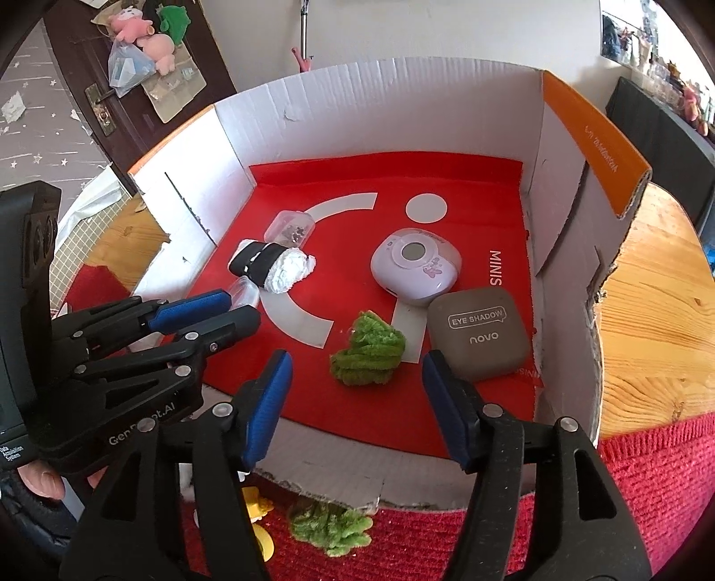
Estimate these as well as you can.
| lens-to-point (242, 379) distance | 15.2 centimeters |
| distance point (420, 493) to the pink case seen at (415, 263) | 11.3 centimeters |
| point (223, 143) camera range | 22.0 centimeters |
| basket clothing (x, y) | no basket clothing in this image |
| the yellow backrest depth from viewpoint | no yellow backrest visible |
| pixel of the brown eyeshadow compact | (480, 335) |
